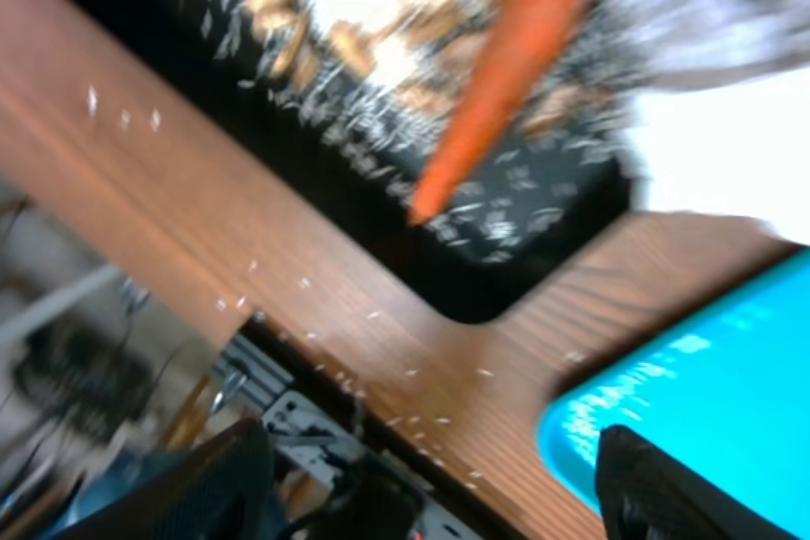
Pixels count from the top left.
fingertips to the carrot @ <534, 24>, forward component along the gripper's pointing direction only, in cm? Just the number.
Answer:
11.8
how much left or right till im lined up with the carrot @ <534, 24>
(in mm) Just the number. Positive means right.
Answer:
35
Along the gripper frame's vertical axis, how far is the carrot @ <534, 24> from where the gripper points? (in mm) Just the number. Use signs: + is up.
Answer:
75
